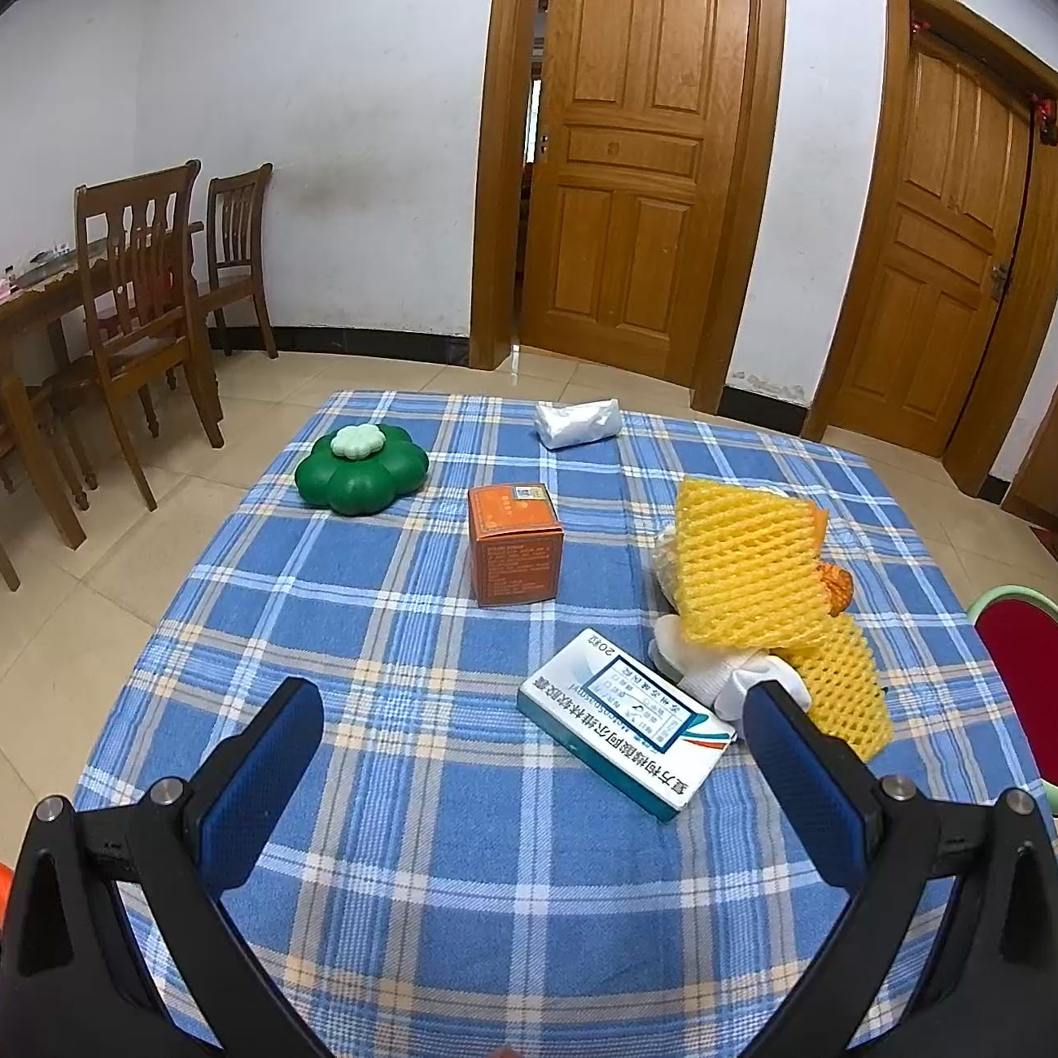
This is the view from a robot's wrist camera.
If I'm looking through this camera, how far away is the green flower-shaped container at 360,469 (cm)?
Roughly 31.9 centimeters from the viewpoint.
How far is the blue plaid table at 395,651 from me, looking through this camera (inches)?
I'd say 9.6 inches.
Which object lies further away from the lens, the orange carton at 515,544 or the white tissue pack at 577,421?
The white tissue pack is the more distant one.
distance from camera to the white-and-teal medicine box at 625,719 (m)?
Depth: 0.203 meters.
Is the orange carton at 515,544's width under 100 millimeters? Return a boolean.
True
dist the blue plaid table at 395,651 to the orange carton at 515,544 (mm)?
~83 millimeters
